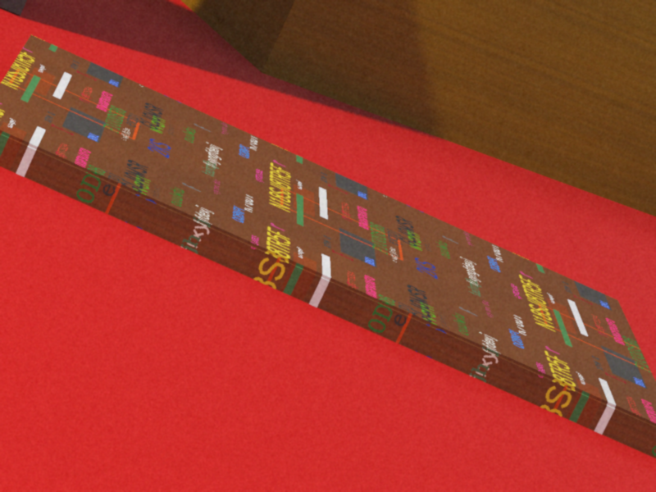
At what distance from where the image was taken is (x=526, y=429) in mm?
776

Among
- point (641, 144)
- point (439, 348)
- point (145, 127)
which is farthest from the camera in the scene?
point (641, 144)

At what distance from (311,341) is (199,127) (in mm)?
182

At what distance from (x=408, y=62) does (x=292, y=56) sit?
0.058 m

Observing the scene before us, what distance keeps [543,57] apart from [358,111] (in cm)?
9.7

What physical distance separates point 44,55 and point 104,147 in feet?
0.340

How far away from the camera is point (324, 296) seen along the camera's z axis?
0.799m

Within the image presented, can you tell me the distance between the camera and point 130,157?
0.829m

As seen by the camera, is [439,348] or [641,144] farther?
[641,144]

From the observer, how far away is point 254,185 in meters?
0.873

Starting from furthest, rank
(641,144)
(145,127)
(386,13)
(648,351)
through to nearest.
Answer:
(641,144) → (386,13) → (648,351) → (145,127)

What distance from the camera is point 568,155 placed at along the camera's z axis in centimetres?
123.1

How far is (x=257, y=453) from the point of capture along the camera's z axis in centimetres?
63.8

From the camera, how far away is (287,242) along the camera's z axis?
81.7 centimetres

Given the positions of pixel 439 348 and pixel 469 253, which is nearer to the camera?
pixel 439 348

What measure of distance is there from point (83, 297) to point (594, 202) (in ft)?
1.843

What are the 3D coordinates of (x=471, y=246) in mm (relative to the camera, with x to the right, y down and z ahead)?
(52, 0, 941)

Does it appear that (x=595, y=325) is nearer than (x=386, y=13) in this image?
Yes

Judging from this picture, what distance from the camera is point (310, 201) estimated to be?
889 mm

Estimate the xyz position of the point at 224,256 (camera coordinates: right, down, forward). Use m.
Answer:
(-0.032, 0.003, 0.795)

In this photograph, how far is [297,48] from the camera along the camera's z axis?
1150 millimetres

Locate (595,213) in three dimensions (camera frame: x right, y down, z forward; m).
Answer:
(0.124, -0.015, 1.195)

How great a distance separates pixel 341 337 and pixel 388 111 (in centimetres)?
41.3
